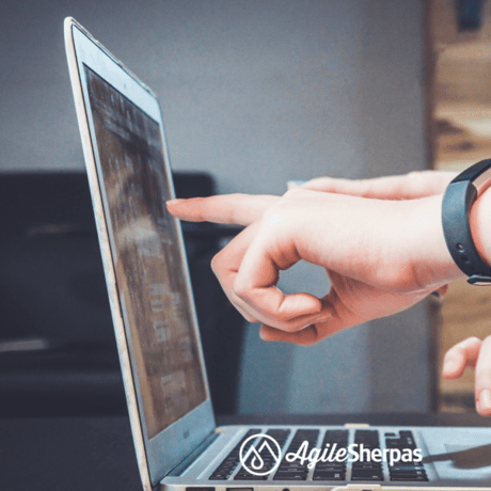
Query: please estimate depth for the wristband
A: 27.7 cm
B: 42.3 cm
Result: A
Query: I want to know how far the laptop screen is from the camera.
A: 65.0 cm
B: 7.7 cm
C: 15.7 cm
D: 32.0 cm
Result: D
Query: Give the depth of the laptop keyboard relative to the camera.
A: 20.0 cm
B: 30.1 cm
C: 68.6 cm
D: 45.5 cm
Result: B
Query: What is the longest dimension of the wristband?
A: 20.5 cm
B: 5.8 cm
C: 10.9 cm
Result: B
